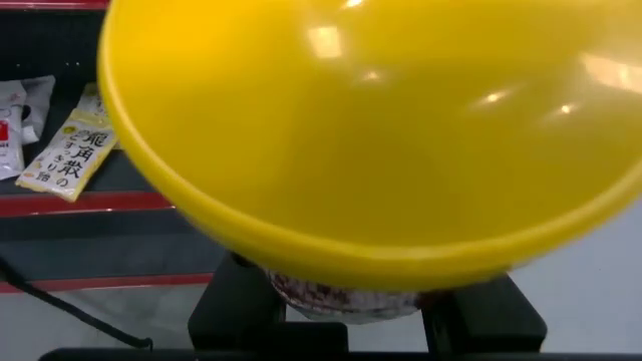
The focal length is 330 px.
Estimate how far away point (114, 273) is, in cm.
94.9
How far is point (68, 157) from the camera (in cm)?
63.7
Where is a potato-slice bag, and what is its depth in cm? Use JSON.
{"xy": [56, 174], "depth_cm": 61.8}
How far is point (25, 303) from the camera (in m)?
0.954
